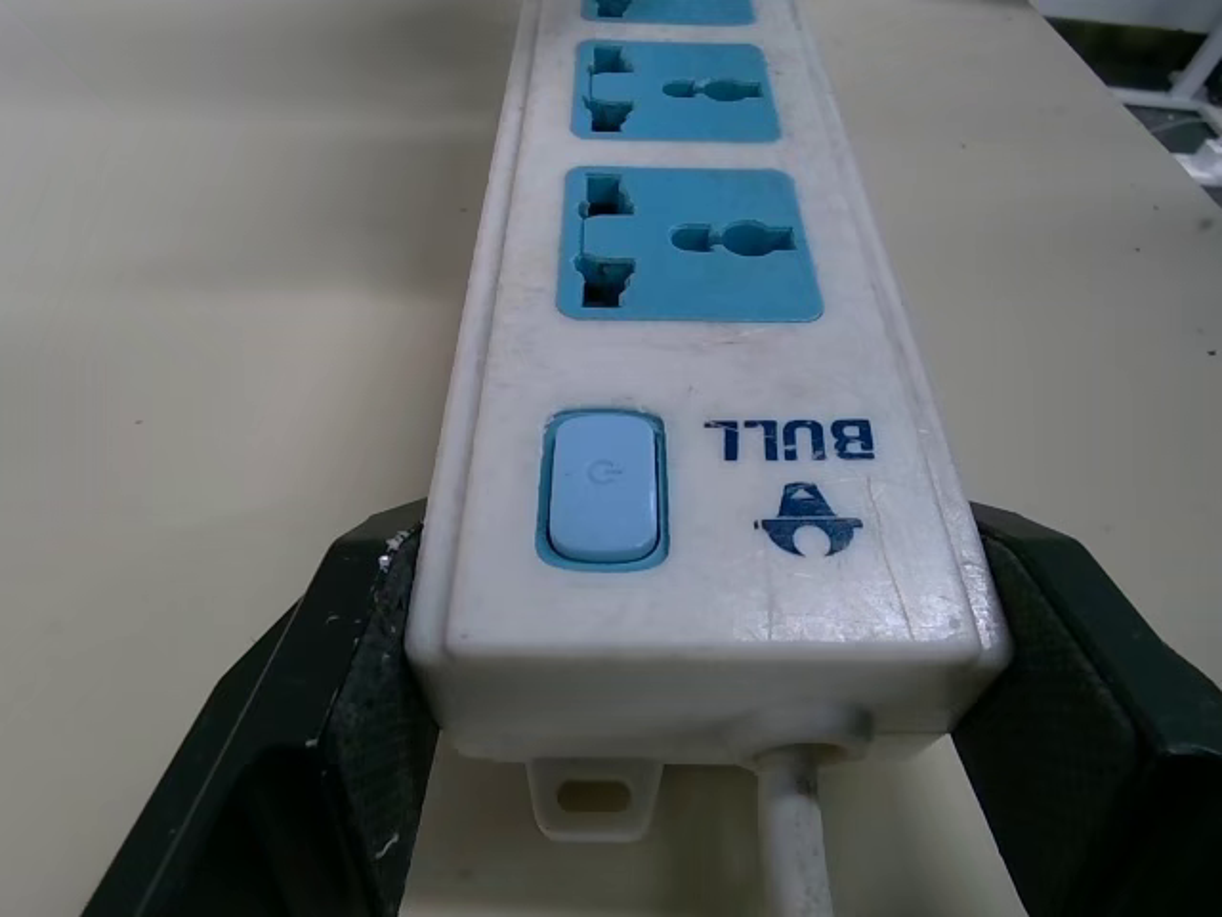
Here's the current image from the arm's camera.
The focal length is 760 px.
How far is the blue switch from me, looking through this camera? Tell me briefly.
In camera coordinates, the blue switch has a depth of 7.7 cm.
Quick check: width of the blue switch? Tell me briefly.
The real width of the blue switch is roughly 1.3 cm.
